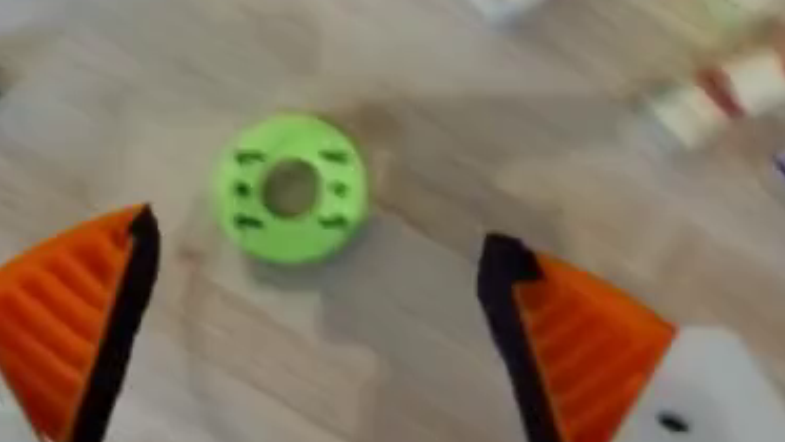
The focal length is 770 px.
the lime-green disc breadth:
0.087 meters
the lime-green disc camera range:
0.463 meters
